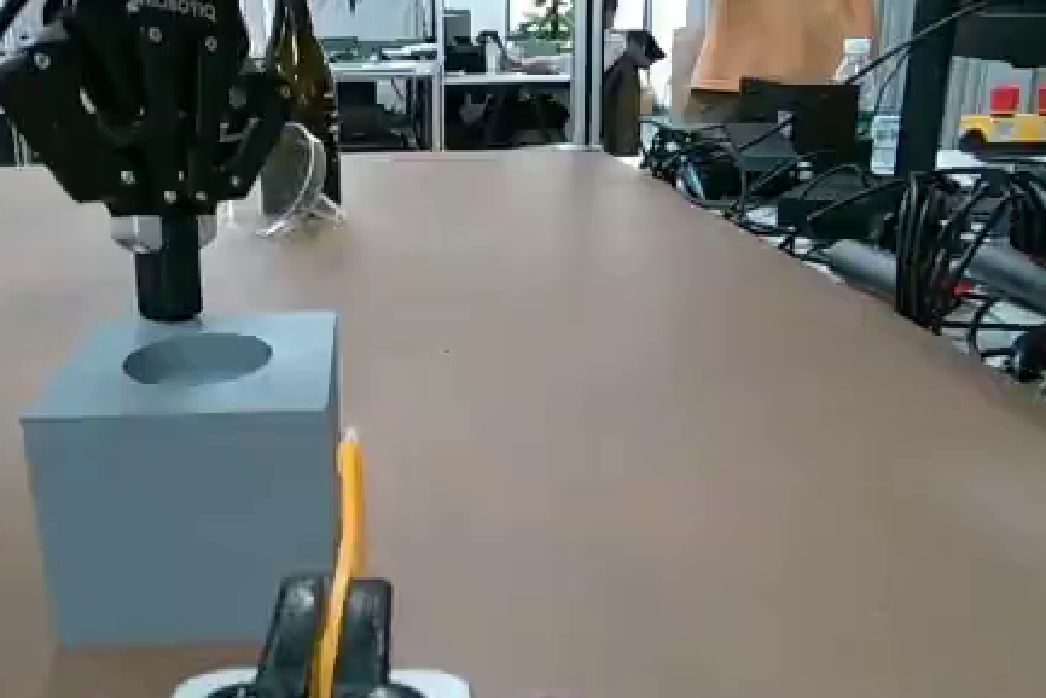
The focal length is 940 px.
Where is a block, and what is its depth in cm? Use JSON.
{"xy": [179, 438], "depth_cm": 26.9}
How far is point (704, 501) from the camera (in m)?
0.374
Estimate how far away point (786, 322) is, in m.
0.589
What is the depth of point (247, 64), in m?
0.373
